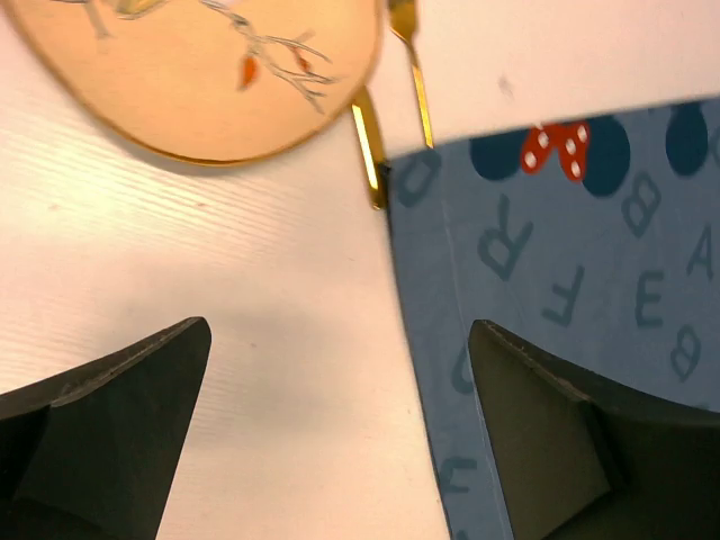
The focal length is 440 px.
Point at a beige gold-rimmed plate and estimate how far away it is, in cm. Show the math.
Location: (204, 81)
Endpoints: (62, 82), (363, 82)
Span in the image = 363 - 62 = 301 px
Real span: about 16.3 cm
Depth = focal length * real span / span in the image = 440 * 16.3 / 301 = 23.8 cm
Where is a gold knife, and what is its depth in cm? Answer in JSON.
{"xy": [363, 111], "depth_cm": 29.4}
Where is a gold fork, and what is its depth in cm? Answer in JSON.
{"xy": [403, 30], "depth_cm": 30.2}
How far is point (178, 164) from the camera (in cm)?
25.2
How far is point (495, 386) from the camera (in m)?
0.12
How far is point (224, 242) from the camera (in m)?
0.27
